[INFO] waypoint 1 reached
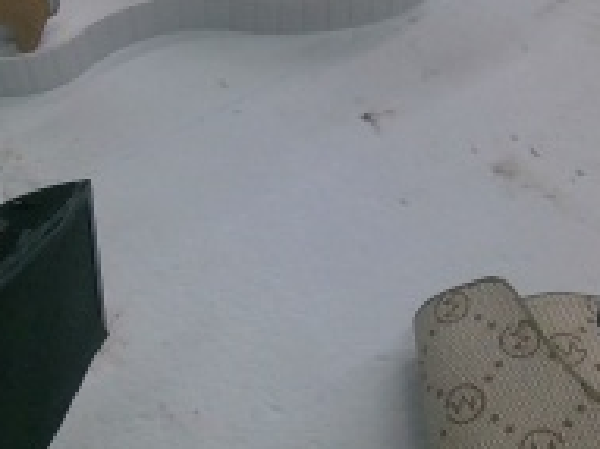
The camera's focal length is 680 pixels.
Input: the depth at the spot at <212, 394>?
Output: 16.8 centimetres
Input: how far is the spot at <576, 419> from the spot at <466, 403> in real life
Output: 2.1 centimetres
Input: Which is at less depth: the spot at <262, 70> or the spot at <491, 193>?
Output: The spot at <491, 193>
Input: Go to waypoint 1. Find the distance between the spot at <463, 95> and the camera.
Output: 26.2 centimetres
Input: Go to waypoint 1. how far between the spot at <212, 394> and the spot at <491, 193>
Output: 11.3 centimetres
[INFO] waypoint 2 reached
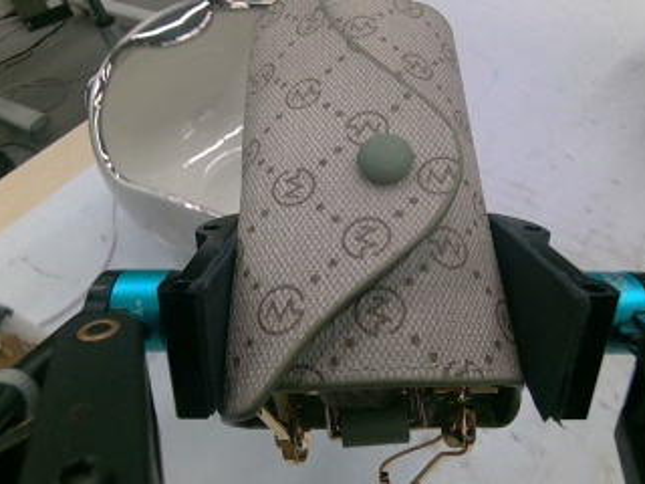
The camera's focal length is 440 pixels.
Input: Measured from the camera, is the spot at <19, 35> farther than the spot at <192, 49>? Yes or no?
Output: Yes
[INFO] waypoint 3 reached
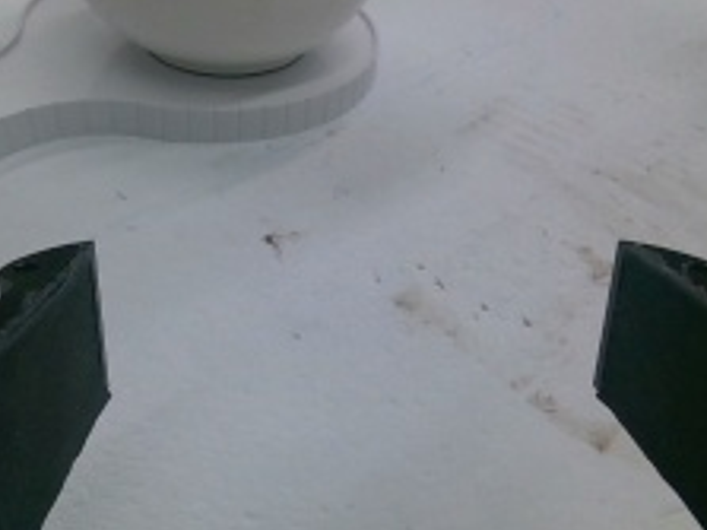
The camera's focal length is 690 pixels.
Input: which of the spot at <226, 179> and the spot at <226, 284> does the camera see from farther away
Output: The spot at <226, 179>
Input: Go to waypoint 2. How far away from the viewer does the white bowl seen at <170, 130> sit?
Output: 24.6 centimetres
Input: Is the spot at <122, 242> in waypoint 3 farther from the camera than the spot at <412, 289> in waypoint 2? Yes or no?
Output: Yes
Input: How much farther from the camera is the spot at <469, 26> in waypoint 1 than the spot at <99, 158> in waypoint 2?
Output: 10.5 centimetres
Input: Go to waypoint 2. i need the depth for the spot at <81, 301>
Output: 25.5 centimetres
